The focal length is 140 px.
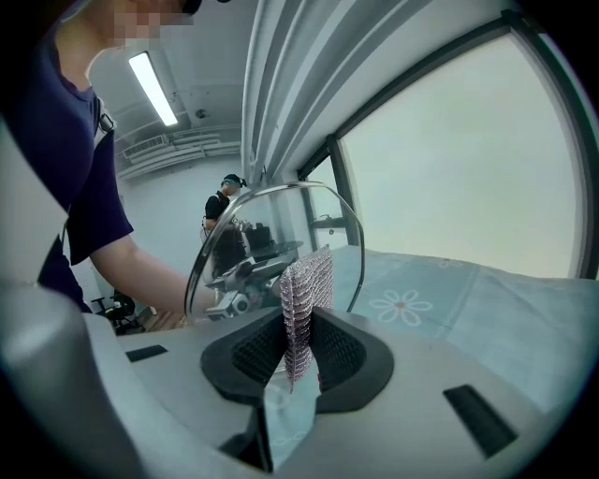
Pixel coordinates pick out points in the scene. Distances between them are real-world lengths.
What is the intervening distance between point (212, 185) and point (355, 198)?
2.814m

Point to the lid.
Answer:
(271, 239)

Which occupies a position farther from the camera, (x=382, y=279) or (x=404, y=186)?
(x=404, y=186)

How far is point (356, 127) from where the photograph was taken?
3.315 ft

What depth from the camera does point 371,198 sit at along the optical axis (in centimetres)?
112.2

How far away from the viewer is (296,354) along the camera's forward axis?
0.295ft

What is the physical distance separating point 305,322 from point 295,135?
1.756 meters

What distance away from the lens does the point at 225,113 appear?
2.003 metres

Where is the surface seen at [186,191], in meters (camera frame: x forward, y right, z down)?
(2.463, -2.338, -0.976)

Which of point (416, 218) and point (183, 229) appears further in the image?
point (183, 229)

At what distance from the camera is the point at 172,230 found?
7.928 ft

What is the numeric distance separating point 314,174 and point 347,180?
2.153 ft

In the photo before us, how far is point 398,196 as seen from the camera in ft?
2.871

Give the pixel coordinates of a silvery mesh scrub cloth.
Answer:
[305, 297]

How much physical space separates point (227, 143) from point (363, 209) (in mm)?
2796

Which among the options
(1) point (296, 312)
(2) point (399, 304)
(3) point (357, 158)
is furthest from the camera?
(3) point (357, 158)

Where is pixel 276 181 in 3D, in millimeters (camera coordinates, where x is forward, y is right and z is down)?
(2487, -384, -1041)

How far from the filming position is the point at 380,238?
1.125 m

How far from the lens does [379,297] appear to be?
360 mm
